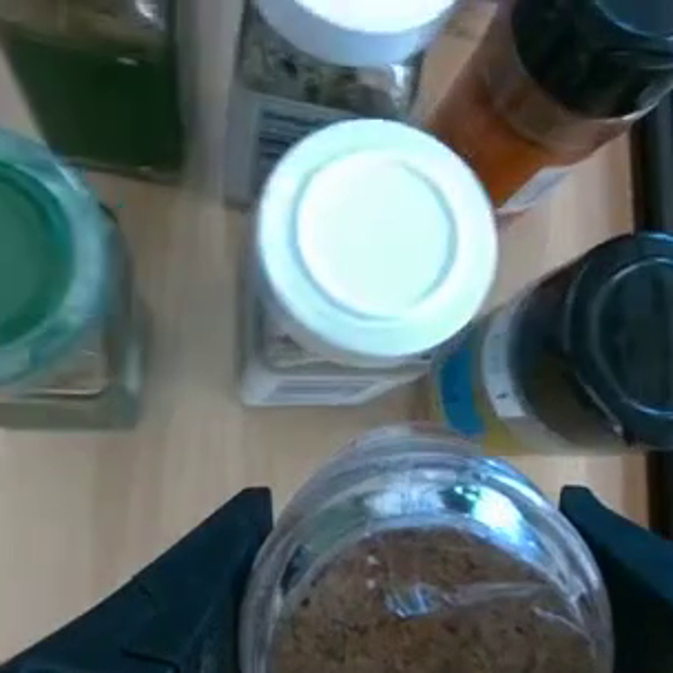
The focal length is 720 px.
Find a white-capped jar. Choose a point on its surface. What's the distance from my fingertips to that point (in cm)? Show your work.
Where the fingertips would meet: pixel (413, 518), depth ≈ 10.9 cm
White-capped jar: pixel (326, 69), depth ≈ 14.8 cm
Forward = object depth - fingertip depth = 14.8 - 10.9 = 3.9 cm
Right of the fingertips ≈ -1.4 cm
Down from the fingertips ≈ -8.6 cm
Total distance = √(forward² + right² + down²) = √(3.9² + (-1.4)² + (-8.6)²) = 9.5 cm
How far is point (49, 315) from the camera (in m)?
0.115
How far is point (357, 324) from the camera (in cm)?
12.8
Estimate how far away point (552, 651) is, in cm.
7.1
